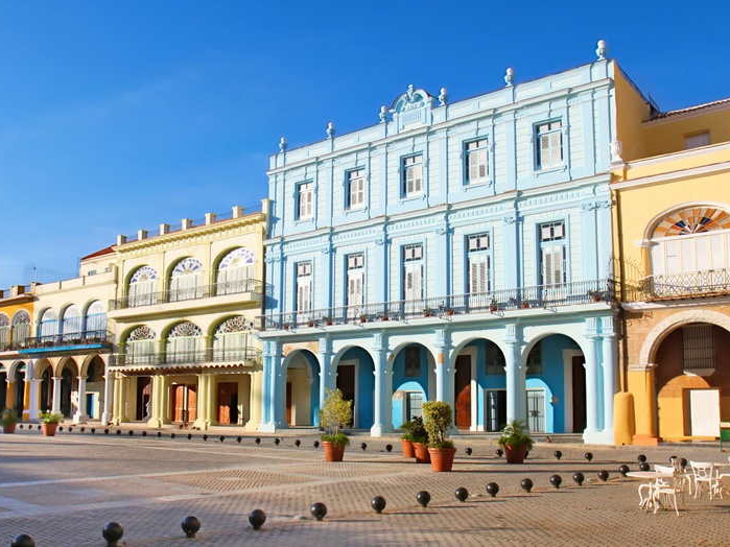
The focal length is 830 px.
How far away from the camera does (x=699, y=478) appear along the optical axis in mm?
12706

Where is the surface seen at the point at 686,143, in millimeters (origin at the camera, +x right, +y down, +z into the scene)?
(11550, -4669, 29877)

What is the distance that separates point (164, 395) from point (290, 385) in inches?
315

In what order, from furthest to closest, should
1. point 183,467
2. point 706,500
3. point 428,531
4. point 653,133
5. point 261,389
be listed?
point 261,389
point 653,133
point 183,467
point 706,500
point 428,531

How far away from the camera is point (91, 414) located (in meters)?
48.7

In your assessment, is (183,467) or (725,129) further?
(725,129)

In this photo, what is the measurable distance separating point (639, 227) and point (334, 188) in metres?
13.8

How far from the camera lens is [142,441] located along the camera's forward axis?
29872mm

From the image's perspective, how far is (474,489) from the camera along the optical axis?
15.1 m

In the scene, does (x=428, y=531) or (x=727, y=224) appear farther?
(x=727, y=224)

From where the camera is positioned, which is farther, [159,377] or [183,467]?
[159,377]

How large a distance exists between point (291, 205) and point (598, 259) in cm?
1519

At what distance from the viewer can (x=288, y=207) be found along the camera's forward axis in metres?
37.8

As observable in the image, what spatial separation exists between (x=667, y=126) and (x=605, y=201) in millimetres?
5035

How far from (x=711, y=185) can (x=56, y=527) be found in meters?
21.9

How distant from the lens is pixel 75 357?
47895 millimetres

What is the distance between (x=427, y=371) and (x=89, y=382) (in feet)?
78.5

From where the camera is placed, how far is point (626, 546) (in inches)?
384

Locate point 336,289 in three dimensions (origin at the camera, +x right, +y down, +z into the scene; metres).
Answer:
(-1.20, 0.69, 35.18)

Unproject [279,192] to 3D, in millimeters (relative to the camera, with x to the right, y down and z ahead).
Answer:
(-3945, -3727, 38156)

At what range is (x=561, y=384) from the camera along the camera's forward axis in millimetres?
30216

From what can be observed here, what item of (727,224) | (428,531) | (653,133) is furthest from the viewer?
(653,133)

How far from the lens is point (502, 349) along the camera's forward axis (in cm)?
2932
